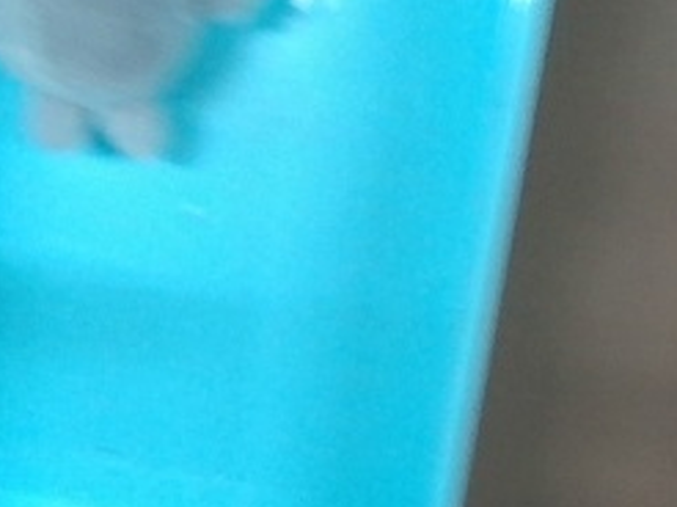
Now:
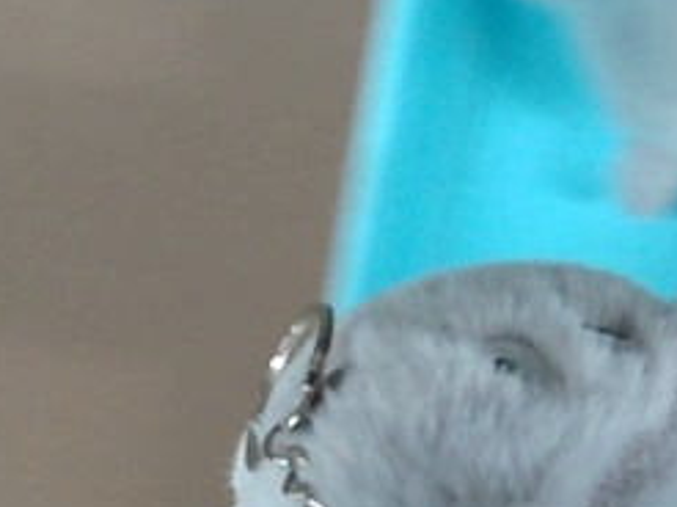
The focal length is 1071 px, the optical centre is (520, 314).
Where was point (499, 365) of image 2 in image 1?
out of view
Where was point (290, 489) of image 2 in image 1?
out of view
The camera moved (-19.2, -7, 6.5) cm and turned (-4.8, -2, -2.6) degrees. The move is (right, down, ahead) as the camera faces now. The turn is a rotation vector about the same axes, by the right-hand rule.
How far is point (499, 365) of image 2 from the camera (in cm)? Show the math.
In image 1: out of view, so can't triangulate
Estimated depth ≈ 14.4 cm
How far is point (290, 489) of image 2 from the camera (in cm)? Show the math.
In image 1: out of view, so can't triangulate
Estimated depth ≈ 13.8 cm
